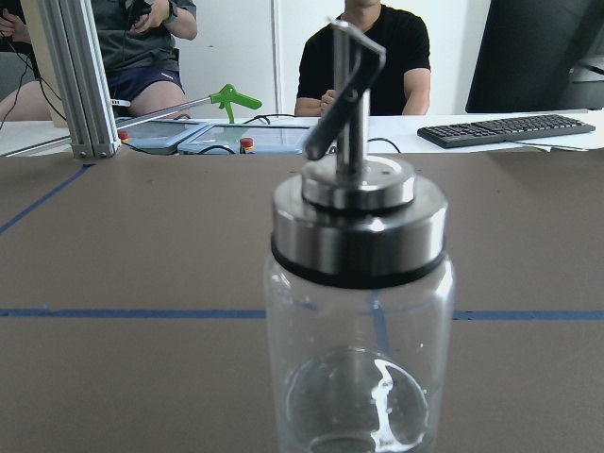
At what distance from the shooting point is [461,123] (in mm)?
1161

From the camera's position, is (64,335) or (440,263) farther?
(64,335)

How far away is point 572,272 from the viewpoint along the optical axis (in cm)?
38.5

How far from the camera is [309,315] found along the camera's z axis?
0.12 metres

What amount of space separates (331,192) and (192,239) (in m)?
0.36

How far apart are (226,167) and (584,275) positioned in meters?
0.47

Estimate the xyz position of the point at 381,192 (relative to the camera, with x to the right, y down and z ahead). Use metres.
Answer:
(0.020, -0.008, 0.112)

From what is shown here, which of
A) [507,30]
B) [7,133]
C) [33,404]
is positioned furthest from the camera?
[7,133]

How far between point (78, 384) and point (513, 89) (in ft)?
2.52

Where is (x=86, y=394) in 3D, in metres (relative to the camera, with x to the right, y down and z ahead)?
(-0.135, 0.106, 0.271)

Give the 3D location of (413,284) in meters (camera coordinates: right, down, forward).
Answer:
(0.029, 0.016, 0.115)

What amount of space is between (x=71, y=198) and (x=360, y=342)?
535 mm

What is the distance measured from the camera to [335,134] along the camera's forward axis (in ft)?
0.38

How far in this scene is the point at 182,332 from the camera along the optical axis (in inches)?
12.69

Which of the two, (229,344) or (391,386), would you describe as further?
(229,344)

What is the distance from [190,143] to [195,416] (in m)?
0.83

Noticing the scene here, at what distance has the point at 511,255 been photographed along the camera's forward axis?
413 mm

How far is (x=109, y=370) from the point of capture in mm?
290

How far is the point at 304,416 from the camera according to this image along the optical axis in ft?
0.44

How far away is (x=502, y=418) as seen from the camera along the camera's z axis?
0.826ft

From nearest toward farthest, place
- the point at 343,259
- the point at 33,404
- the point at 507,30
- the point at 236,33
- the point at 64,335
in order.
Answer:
the point at 343,259 → the point at 33,404 → the point at 64,335 → the point at 507,30 → the point at 236,33

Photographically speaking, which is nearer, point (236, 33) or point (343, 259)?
point (343, 259)

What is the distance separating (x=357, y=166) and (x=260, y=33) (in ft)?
8.09
